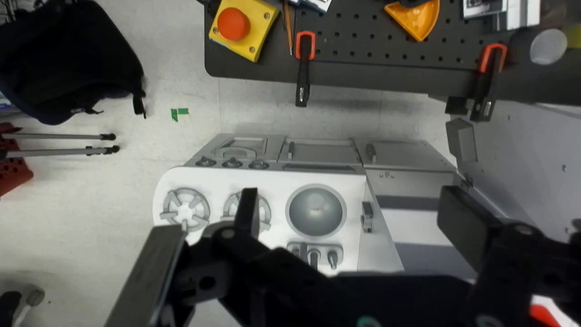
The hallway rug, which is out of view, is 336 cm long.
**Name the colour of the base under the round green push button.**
The round push button is actually red-orange, and its base is yellow.

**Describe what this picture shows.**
A robot's wrist camera looks down past dark gripper parts at a toy kitchen with a sink and burners, beside a black perforated work surface holding tools and a pale floor with a black bag on it.

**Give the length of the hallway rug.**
336 cm

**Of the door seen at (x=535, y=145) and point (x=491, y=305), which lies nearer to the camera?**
point (x=491, y=305)

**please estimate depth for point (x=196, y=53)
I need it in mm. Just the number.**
1252

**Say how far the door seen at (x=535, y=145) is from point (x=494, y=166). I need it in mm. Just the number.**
135

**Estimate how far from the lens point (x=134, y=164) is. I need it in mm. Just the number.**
1421

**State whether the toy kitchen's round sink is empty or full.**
The round sink is empty.

